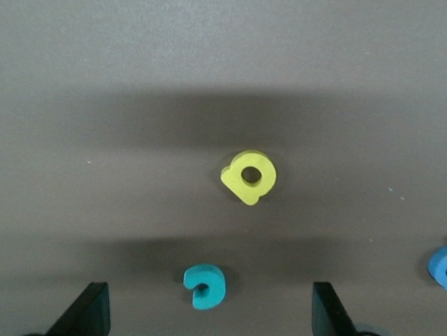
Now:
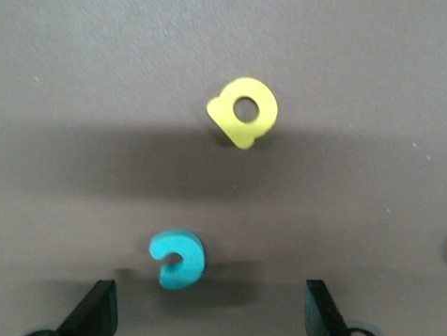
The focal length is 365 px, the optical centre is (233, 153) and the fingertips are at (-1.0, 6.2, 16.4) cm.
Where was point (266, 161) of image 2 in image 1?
[270, 211]
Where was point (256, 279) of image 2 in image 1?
[267, 297]
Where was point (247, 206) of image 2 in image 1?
[257, 244]
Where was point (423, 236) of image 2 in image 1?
[400, 258]
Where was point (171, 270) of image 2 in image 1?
[201, 295]
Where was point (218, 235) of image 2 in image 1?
[235, 267]
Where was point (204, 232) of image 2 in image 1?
[224, 264]
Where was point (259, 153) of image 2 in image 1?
[264, 206]
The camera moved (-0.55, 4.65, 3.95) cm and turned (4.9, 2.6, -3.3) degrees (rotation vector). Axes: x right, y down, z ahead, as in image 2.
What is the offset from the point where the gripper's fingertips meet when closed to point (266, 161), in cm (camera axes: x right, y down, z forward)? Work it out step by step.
Same point in image 1: (270, 211)
Lens distortion: small
Without the rotation = (270, 211) rotated by (-4.9, -2.6, 3.3) degrees = (249, 245)
Shift in y = 245 - 161 = 84 px
Pixels from centre = 245 - 153 = 92 px
Depth = (focal length · move down - pixels from centre · move ahead) / shift = (365 · 4.65 - 92 · 3.95) / 84 = (1697.25 - 363.4) / 84 = 1333.85 / 84 = 15.9 cm
Right of the camera = (x - centre x) · depth / focal length = (266 - 233) · 15.9 / 365 = 1.4 cm
Down from the camera = (y - centre y) · depth / focal length = (161 - 153) · 15.9 / 365 = 0.3 cm
Offset = (right, down, depth) - fingertips = (1.4, 0.3, 15.9) - (-1.0, 6.2, 16.4) = (2.4, -5.9, -0.5) cm
Would closing now pinch that exact spot? no
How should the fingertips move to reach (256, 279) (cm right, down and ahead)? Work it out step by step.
Same point in image 1: (267, 297)
Lens distortion: small
Without the rotation = (267, 297) rotated by (-4.9, -2.6, 3.3) degrees = (242, 335)
Shift in y = 335 - 279 = 56 px
Pixels from centre = 335 - 153 = 182 px
Depth = (focal length · move down - pixels from centre · move ahead) / shift = (365 · 4.65 - 182 · 3.95) / 56 = (1697.25 - 718.9) / 56 = 978.35 / 56 = 17.5 cm
Right of the camera = (x - centre x) · depth / focal length = (256 - 233) · 17.5 / 365 = 1.1 cm
Down from the camera = (y - centre y) · depth / focal length = (279 - 153) · 17.5 / 365 = 6.0 cm
Offset = (right, down, depth) - fingertips = (1.1, 6.0, 17.5) - (-1.0, 6.2, 16.4) = (2.1, -0.2, 1.1) cm
Would closing now pinch that exact spot? maybe
